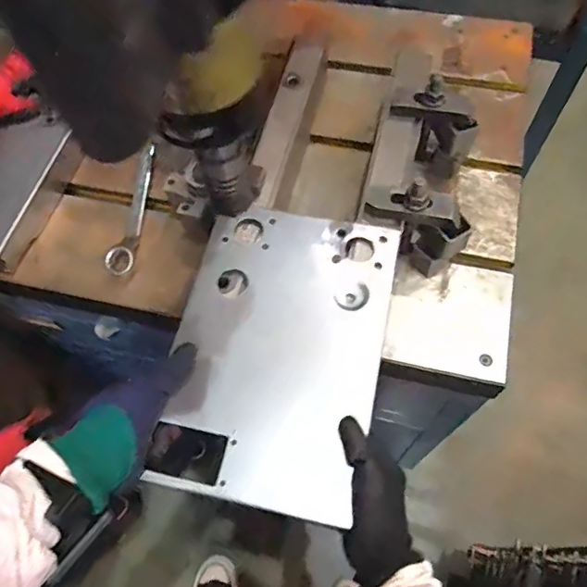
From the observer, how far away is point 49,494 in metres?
0.385

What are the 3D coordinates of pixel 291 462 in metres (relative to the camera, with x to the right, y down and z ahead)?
(-0.002, 0.152, 0.468)

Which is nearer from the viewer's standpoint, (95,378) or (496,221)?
(496,221)

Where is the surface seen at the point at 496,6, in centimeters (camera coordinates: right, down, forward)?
(46.9, -66.1, 119.8)

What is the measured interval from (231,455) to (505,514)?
3.255 ft

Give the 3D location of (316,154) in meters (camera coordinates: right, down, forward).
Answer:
(0.031, -0.193, 0.721)

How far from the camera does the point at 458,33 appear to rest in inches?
31.32

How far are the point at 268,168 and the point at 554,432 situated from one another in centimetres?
98.7

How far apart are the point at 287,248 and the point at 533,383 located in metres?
0.942

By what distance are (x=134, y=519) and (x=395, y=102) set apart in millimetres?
1094

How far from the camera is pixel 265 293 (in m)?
0.534

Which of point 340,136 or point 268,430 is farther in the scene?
point 340,136

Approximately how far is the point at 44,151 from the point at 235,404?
459 mm

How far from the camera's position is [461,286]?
0.626m

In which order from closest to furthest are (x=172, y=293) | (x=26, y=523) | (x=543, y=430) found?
1. (x=26, y=523)
2. (x=172, y=293)
3. (x=543, y=430)

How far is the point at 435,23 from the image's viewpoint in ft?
2.619

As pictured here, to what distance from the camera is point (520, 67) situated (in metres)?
0.785

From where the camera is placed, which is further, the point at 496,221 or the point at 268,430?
the point at 496,221

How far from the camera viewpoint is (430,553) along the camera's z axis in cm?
124.8

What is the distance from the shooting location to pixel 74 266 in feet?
2.164

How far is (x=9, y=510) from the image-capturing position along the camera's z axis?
366 mm

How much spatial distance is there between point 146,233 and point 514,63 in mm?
595

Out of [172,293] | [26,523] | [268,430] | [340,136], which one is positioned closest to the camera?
[26,523]
